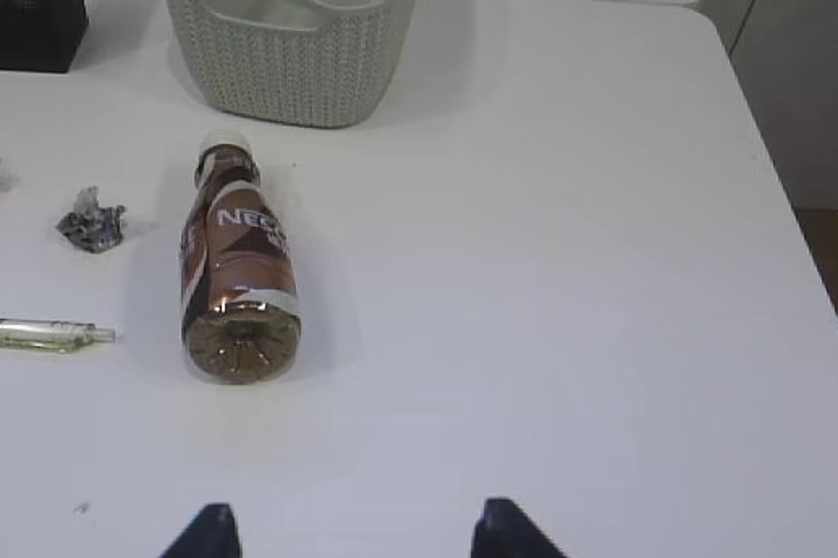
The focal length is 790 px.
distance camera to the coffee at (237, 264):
37.8 centimetres
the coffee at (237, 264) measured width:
5.5 centimetres
